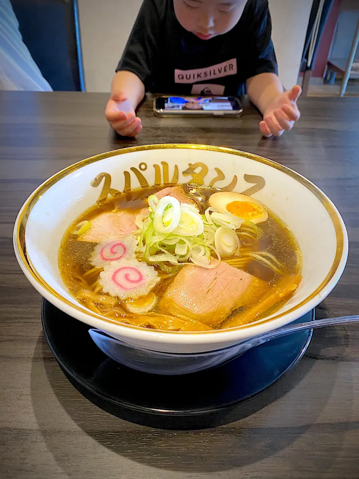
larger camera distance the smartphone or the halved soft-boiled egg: the smartphone
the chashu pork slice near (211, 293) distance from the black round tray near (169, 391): 8 centimeters
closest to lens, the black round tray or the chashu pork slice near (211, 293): the black round tray
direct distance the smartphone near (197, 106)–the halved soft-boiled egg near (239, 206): 28 centimeters
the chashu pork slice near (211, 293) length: 8 centimeters
